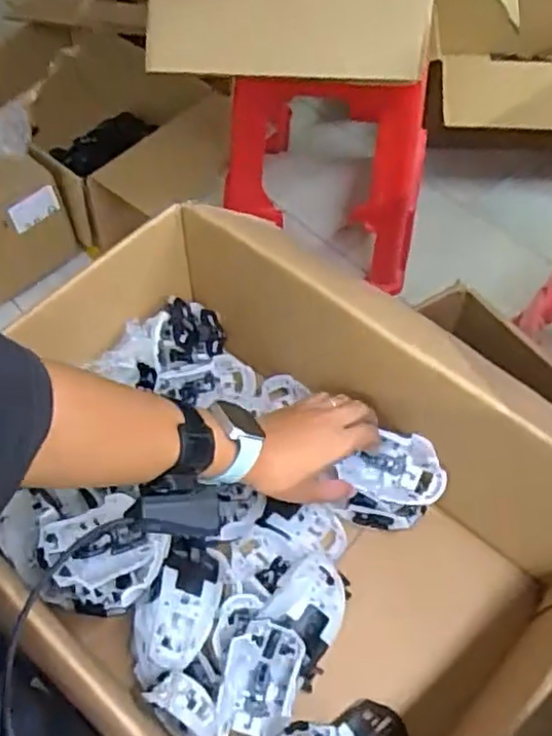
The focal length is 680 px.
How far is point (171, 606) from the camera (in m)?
0.599
